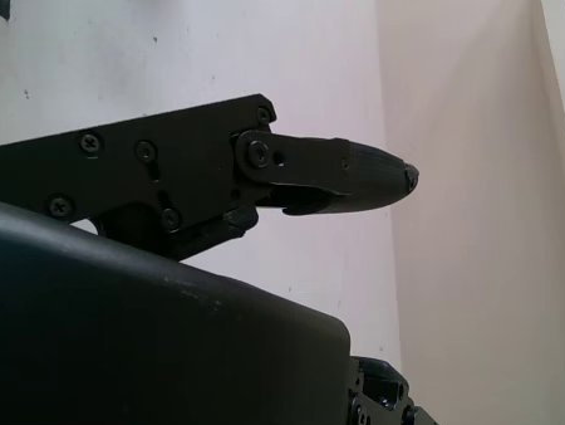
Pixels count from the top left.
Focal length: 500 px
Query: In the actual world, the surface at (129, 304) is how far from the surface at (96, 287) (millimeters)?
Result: 5mm
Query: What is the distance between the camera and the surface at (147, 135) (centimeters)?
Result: 8.2cm
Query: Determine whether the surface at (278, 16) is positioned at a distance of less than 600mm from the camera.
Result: yes
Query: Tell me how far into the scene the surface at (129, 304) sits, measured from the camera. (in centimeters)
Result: 6.5cm
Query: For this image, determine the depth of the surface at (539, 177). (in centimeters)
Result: 75.3cm
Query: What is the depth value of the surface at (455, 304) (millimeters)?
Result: 763mm
